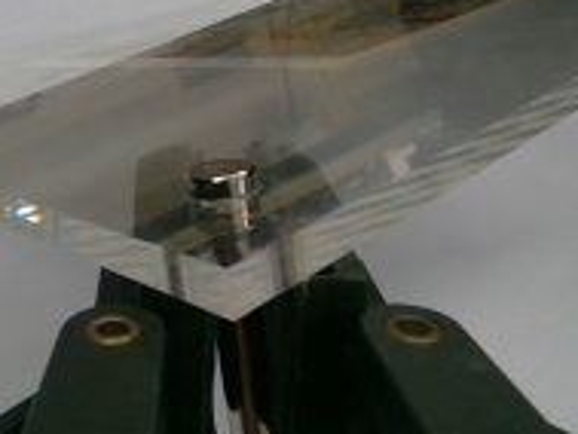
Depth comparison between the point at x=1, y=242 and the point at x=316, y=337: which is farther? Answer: the point at x=1, y=242
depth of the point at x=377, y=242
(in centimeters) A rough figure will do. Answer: ~30cm
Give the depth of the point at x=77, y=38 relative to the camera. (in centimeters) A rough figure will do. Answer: ~37cm
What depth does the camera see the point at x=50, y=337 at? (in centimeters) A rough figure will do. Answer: ~22cm
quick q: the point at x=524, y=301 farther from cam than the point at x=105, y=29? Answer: no
